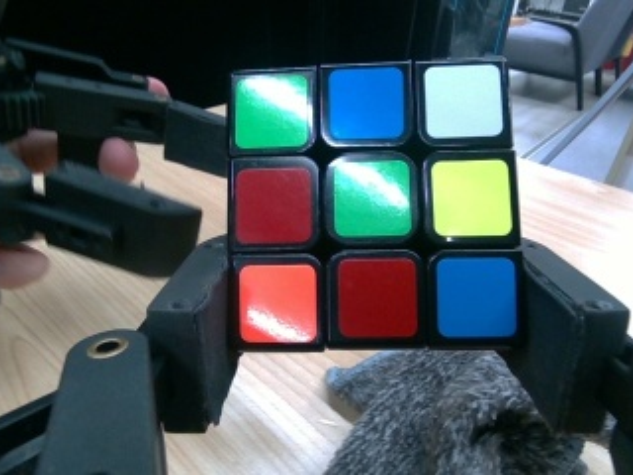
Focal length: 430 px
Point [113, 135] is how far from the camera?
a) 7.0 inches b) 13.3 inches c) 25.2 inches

a

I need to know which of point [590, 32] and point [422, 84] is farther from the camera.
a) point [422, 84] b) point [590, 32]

b

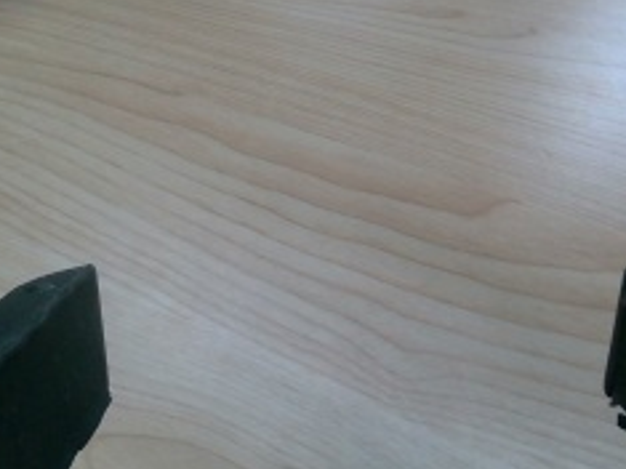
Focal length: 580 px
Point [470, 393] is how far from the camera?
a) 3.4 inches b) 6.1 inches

b

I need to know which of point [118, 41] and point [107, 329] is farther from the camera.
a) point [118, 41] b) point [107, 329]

a

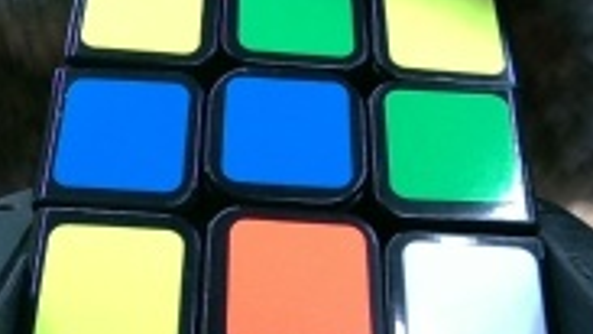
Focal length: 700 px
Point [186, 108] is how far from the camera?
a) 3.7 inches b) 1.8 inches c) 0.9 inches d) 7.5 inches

a

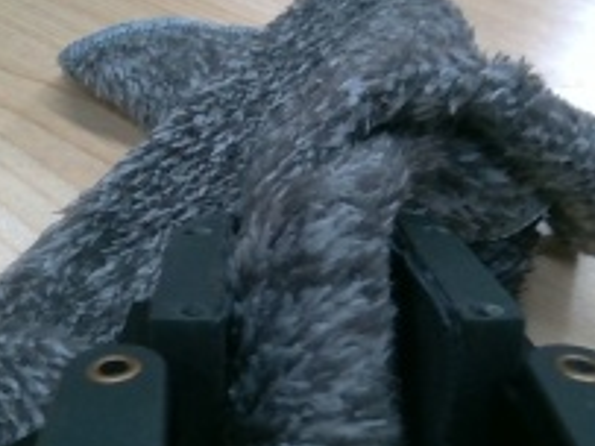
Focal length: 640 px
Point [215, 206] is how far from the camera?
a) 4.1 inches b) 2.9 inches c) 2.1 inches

a

